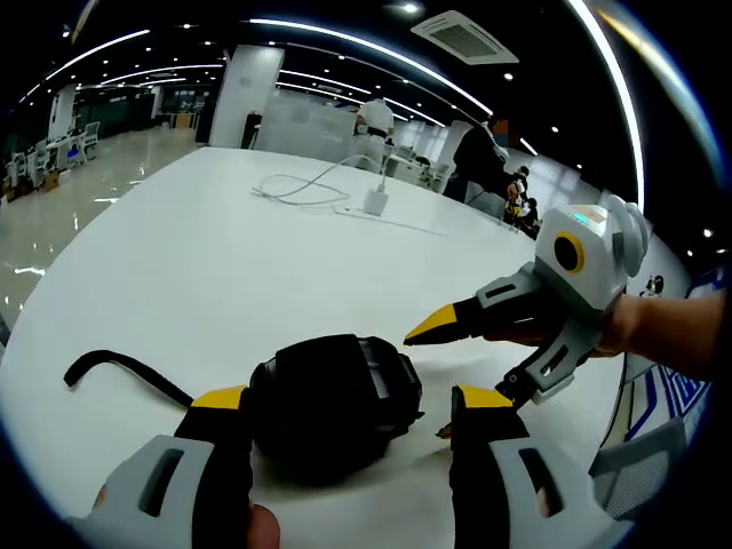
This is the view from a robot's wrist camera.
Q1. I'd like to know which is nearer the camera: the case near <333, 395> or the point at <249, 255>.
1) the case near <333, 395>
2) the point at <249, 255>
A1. 1

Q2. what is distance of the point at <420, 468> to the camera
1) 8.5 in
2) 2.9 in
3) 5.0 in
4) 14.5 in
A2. 3

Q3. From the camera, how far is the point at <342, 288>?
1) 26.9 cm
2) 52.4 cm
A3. 1

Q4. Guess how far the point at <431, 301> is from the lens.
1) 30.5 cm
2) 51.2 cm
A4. 1

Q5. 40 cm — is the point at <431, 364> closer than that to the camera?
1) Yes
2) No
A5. 1

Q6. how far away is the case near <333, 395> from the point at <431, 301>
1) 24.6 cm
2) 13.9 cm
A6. 1

